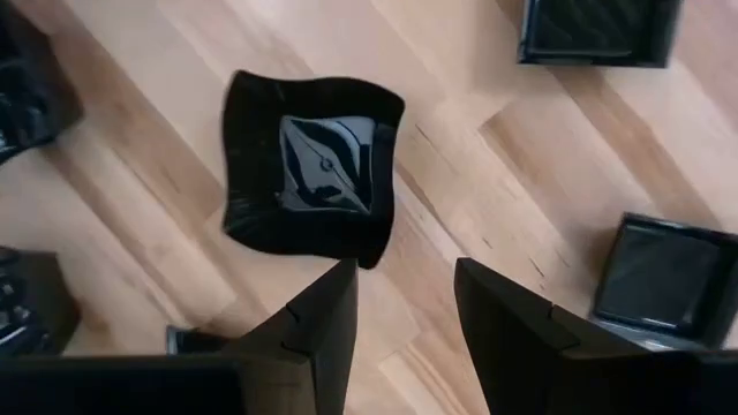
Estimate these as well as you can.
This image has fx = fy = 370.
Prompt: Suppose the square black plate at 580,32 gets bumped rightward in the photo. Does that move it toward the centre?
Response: no

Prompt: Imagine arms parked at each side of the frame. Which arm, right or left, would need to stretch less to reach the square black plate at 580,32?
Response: right

